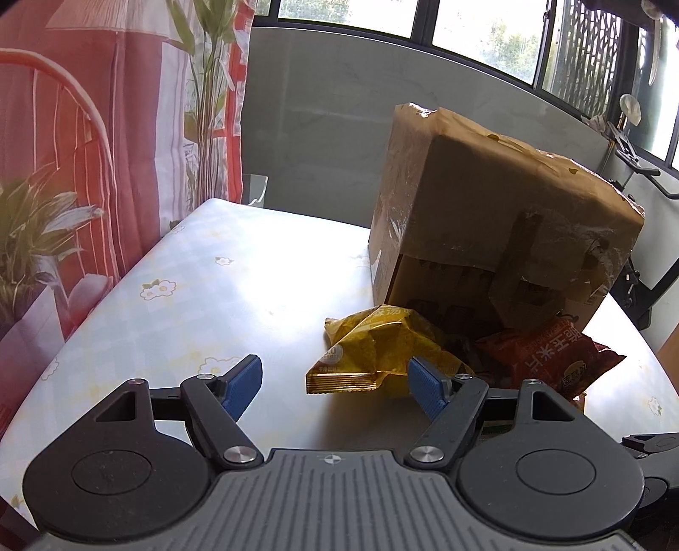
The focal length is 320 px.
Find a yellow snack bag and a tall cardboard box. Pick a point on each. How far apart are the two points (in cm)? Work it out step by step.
Yellow snack bag: at (373, 352), depth ≈ 23.1 cm
Tall cardboard box: at (488, 212), depth ≈ 24.7 cm
Offset in the image plane ≈ 15.4 cm
Depth offset = 24.7 - 23.1 = 1.6 cm
Distance = √(offset in the image plane² + depth offset²) = √(15.4² + 1.6²) = 15.5 cm
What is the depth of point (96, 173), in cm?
27.8
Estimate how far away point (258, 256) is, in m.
0.427
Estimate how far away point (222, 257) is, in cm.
40.9
